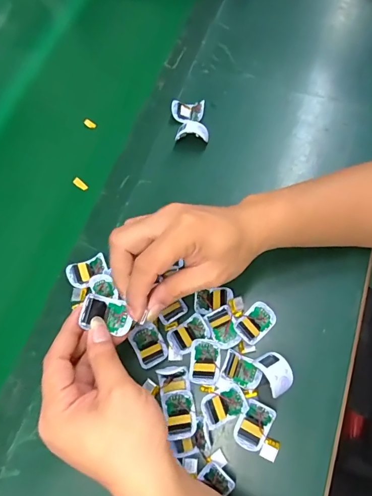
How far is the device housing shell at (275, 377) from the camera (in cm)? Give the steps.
Opposite edges: (265, 353), (286, 391)
True size ≈ 4.2 cm
Apparent size = sqrt((286 - 265)^2 + (391 - 353)^2) = 43 px
Focal length ≈ 370 px
Depth = focal length * true size / apparent size = 370 * 4.2 / 43 = 36.1 cm
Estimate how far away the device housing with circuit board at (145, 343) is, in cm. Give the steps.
Opposite edges: (138, 325), (157, 364)
True size ≈ 4.5 cm
Apparent size = sqrt((157 - 138)^2 + (364 - 325)^2) = 43 px
Depth = focal length * true size / apparent size = 370 * 4.5 / 43 = 38.7 cm
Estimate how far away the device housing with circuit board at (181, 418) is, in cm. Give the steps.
Opposite edges: (175, 391), (184, 438)
True size ≈ 4.6 cm
Apparent size = sqrt((184 - 175)^2 + (438 - 391)^2) = 48 px
Depth = focal length * true size / apparent size = 370 * 4.6 / 48 = 35.5 cm
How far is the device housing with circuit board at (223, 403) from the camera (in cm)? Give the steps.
Opposite edges: (203, 416), (243, 393)
True size ≈ 4.4 cm
Apparent size = sqrt((243 - 203)^2 + (416 - 393)^2) = 46 px
Depth = focal length * true size / apparent size = 370 * 4.4 / 46 = 35.4 cm
